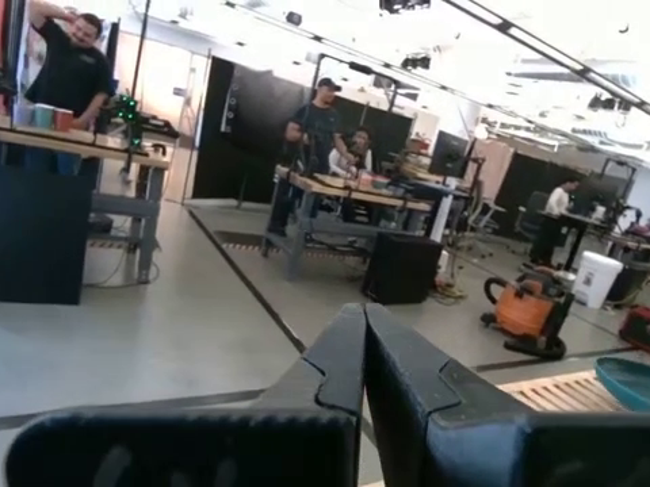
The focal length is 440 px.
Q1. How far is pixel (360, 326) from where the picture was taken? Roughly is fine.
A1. About 0.1 meters.

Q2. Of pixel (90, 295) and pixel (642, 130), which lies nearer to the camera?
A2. Pixel (90, 295).

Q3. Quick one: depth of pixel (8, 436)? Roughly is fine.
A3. About 1.6 meters.

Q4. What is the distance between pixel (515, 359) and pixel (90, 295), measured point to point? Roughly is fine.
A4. About 3.0 meters.

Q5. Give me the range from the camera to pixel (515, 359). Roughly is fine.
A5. About 3.3 meters.

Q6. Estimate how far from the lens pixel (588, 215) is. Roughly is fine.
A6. About 5.2 meters.

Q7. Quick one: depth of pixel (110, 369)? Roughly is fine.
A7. About 2.1 meters.

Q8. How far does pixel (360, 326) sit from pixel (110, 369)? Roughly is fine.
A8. About 2.3 meters.

